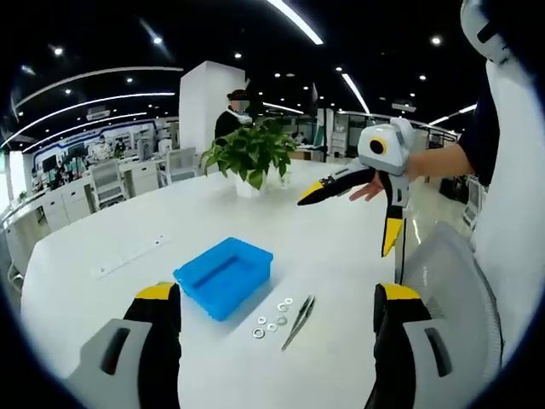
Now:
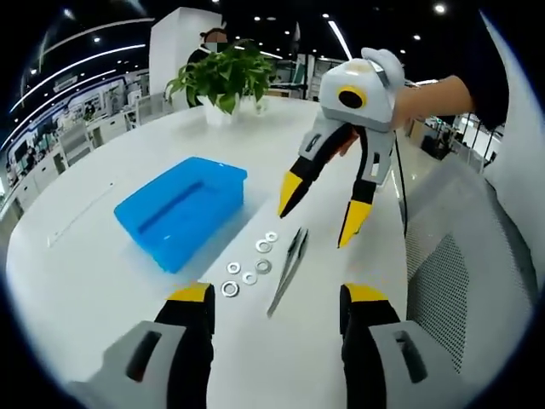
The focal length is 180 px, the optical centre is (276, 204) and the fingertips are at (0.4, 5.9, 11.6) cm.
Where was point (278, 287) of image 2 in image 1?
[290, 333]
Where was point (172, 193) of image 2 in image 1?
[216, 263]
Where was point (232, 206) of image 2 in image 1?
[261, 279]
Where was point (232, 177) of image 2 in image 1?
[261, 258]
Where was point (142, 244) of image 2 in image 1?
[196, 297]
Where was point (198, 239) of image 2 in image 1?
[238, 300]
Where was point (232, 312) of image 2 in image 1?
[259, 347]
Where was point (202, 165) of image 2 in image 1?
[238, 245]
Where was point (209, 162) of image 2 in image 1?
[244, 243]
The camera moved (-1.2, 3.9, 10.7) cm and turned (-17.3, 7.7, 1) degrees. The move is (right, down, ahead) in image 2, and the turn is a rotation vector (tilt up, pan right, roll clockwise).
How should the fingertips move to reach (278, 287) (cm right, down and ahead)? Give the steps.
Match in image 1: (290, 333)
Lens distortion: too large to triangulate
Depth by eye ≈ 17.2 cm
Right of the camera ≈ 0.2 cm
Down from the camera ≈ 8.5 cm
From the fingertips = (right, down, depth) - fingertips = (0.2, 8.5, 17.2) - (0.4, 5.9, 11.6) = (-0.2, 2.6, 5.6) cm
Between the fingers? no
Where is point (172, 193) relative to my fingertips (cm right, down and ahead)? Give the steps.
Match in image 1: (216, 263)
Lens distortion: too large to triangulate
Depth by eye ≈ 25.7 cm
Right of the camera ≈ -16.8 cm
Down from the camera ≈ -1.8 cm
From the fingertips = (right, down, depth) - fingertips = (-16.8, -1.8, 25.7) - (0.4, 5.9, 11.6) = (-17.2, -7.7, 14.1) cm
Between the fingers? no
